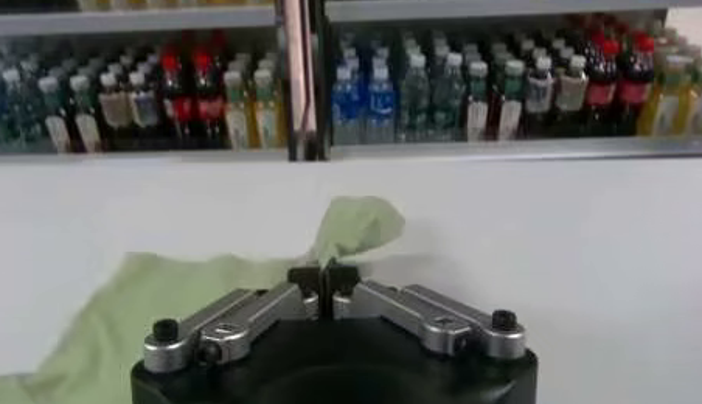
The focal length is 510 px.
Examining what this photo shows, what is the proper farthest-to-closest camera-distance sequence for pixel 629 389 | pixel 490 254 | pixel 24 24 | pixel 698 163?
pixel 24 24 → pixel 698 163 → pixel 490 254 → pixel 629 389

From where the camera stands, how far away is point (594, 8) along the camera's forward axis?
3.451 ft

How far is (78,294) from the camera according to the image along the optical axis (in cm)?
23.7

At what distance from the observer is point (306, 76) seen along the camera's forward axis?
104.5 centimetres

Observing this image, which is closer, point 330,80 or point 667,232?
point 667,232

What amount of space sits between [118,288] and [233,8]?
939 millimetres

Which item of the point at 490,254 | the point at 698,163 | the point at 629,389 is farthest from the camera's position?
the point at 698,163

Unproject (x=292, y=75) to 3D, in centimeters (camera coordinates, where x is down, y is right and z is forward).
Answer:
(-25.8, -12.0, 103.0)

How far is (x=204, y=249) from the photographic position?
0.863 ft

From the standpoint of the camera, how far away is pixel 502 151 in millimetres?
1163

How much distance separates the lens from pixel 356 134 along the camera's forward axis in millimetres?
1187

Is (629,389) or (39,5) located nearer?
(629,389)

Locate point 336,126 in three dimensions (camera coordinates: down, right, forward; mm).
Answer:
(-175, -35, 1177)

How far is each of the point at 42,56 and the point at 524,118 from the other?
1202 millimetres

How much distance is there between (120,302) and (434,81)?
1.001 meters

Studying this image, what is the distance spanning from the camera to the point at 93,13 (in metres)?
1.054

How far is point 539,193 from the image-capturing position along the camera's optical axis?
0.990 feet

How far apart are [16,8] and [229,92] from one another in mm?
483

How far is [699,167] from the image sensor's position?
0.319m

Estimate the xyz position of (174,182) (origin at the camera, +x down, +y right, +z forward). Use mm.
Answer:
(-12, -113, 321)

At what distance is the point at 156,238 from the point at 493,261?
0.176 metres

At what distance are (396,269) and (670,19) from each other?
1470 millimetres

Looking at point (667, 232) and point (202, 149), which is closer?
point (667, 232)
